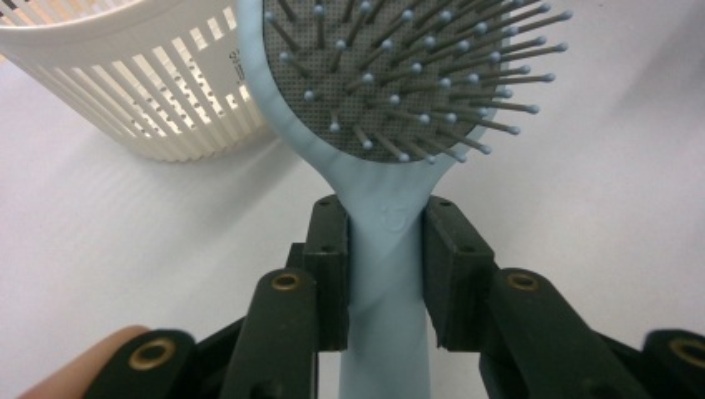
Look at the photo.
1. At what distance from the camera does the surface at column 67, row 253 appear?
about 7.9 inches
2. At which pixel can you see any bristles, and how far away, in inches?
column 399, row 75, 3.1 inches
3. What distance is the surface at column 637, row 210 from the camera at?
about 7.6 inches
